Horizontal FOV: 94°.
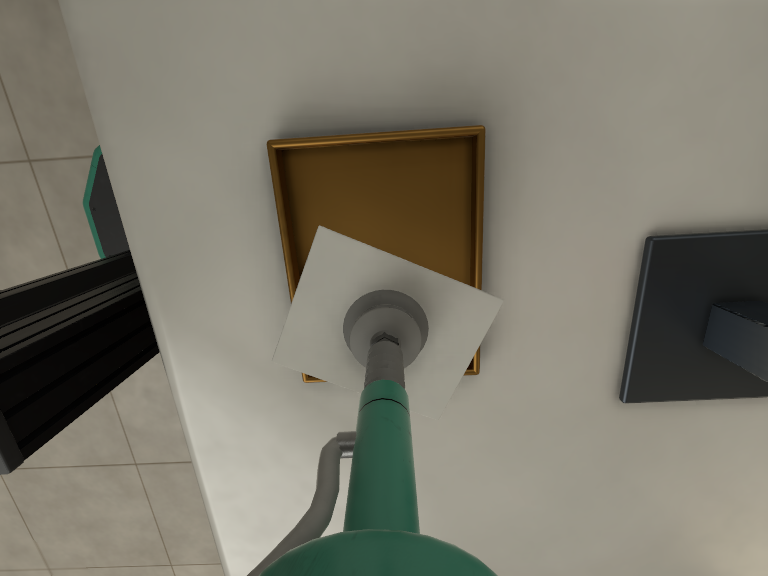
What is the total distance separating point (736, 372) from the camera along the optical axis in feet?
0.942

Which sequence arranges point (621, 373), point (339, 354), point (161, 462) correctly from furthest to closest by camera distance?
point (161, 462), point (621, 373), point (339, 354)

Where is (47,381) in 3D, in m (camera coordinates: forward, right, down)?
(0.401, -0.374, 0.104)

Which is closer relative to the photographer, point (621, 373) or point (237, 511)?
point (621, 373)

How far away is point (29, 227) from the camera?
1199 mm

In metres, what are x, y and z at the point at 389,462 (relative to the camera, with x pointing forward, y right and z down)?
(0.093, 0.001, 0.045)

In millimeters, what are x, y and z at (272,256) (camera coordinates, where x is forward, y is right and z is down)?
(271, -84, -24)

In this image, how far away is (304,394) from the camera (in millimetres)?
309

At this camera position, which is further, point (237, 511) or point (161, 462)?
point (161, 462)

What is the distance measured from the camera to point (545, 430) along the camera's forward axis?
0.317m

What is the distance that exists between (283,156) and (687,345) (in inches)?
13.16

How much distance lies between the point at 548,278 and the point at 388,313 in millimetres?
161

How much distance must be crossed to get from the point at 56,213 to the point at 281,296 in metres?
1.366

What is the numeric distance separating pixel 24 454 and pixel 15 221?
1244mm

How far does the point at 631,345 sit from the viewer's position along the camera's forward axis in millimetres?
283

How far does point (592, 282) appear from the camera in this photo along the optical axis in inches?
10.78

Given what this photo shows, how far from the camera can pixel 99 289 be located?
573 millimetres

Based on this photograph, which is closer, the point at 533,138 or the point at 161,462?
the point at 533,138

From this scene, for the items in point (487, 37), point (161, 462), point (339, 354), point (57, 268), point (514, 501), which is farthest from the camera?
point (161, 462)

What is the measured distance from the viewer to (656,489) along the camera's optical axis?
336 millimetres

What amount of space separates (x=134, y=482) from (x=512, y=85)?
6.524 ft

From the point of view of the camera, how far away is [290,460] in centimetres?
33.2

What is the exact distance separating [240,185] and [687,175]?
31.1 centimetres
